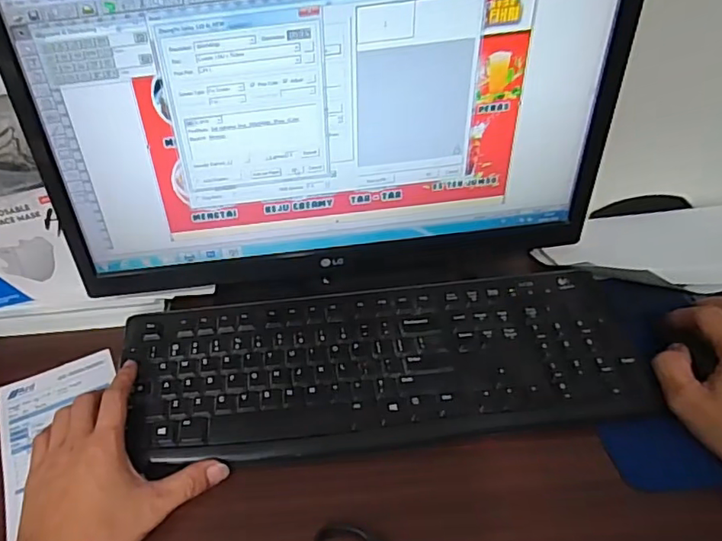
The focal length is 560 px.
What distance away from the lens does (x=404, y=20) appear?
0.38m

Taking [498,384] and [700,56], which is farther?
[700,56]

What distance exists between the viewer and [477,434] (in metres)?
0.45

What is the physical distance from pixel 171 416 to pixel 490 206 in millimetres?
318

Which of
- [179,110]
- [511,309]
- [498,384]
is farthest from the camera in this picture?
[511,309]

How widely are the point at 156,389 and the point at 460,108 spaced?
333 mm

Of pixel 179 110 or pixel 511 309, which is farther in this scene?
pixel 511 309

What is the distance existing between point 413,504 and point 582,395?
159mm

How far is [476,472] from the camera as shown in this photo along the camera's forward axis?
0.44m

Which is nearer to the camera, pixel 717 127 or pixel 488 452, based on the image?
pixel 488 452

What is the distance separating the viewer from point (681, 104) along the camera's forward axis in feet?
2.08

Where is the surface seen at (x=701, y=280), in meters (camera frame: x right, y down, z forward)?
(0.338, 0.010, 0.622)

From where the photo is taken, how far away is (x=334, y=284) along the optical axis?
57.9 centimetres

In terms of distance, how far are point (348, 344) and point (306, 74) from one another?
23.0cm

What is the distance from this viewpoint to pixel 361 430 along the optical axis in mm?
445

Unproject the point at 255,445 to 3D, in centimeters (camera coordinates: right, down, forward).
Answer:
(-8.5, 13.8, 43.4)

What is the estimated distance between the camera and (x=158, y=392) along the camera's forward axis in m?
0.45

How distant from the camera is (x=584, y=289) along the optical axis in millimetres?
552

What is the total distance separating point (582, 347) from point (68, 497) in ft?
1.37

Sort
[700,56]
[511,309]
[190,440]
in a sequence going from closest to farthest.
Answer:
[190,440]
[511,309]
[700,56]

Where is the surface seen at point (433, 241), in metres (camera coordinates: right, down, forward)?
(0.070, -0.030, 0.584)

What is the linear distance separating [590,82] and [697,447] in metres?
0.28

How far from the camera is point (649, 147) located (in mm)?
678
